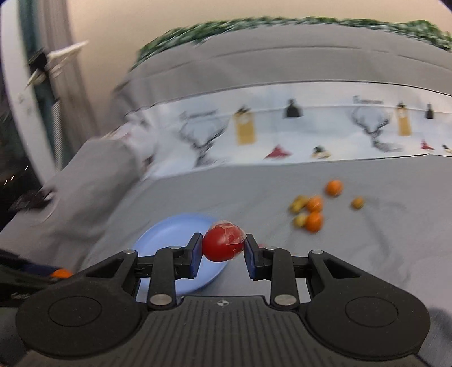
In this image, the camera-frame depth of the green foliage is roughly 60.3 cm.
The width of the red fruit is 2.7 cm.
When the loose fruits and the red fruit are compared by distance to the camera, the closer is the red fruit.
